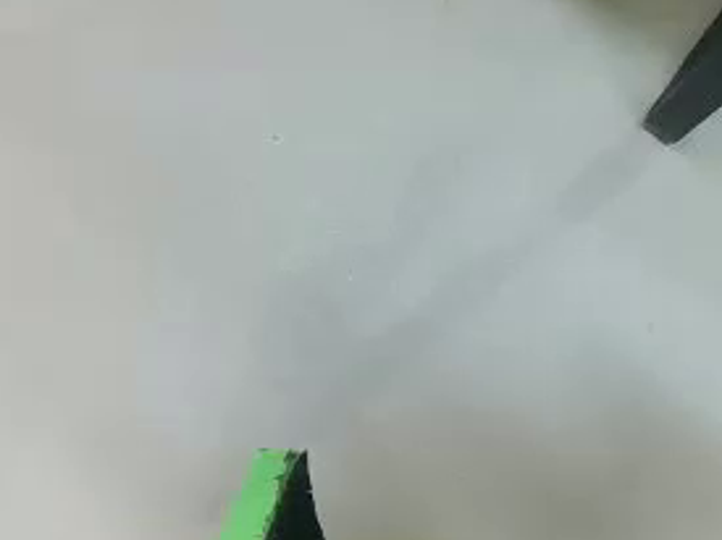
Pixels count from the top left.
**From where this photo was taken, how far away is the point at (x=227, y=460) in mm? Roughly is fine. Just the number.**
258

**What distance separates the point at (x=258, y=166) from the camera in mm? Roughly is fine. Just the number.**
262

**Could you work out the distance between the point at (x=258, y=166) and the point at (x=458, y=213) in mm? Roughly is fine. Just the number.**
57

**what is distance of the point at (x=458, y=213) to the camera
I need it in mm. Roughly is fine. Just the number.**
259

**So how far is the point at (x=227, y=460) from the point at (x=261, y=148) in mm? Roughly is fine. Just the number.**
87

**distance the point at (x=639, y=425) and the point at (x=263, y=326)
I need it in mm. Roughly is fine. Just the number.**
107

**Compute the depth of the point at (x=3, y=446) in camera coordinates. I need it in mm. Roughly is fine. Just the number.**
260

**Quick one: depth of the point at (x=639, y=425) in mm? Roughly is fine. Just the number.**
253

